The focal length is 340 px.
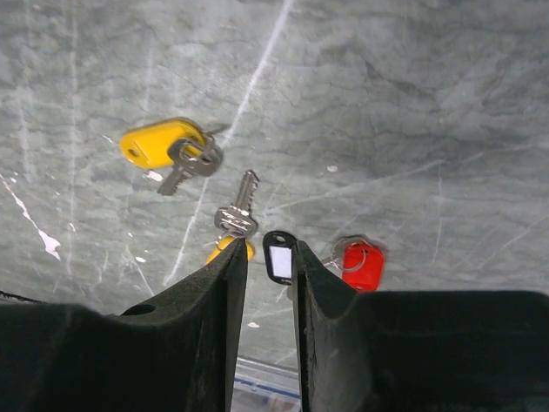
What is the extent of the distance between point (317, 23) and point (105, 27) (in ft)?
0.280

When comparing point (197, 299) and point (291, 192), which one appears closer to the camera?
point (197, 299)

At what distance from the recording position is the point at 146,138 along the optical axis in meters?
0.169

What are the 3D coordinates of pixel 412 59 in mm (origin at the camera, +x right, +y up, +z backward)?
(48, 51, -117)

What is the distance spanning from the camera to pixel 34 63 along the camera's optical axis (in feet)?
0.517

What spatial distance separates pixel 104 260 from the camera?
27.4 centimetres

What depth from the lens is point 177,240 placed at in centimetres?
22.9

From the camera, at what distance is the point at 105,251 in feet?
0.864

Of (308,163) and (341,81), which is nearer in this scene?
(341,81)

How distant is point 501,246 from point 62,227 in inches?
11.19

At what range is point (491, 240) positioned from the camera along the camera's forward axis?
0.165 metres

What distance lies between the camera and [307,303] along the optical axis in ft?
0.269

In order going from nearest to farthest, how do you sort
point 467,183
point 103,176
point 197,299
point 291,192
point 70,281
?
point 197,299 < point 467,183 < point 291,192 < point 103,176 < point 70,281

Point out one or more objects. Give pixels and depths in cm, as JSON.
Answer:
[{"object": "black-and-white tag", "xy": [278, 257], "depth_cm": 20.9}, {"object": "key", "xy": [204, 161], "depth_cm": 17.2}, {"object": "red tag", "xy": [361, 266], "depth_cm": 19.3}]

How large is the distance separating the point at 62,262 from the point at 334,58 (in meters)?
0.286

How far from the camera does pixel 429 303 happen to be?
0.111 ft

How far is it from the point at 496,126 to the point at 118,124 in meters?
0.168

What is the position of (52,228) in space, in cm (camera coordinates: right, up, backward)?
(-16.7, -1.7, -25.9)
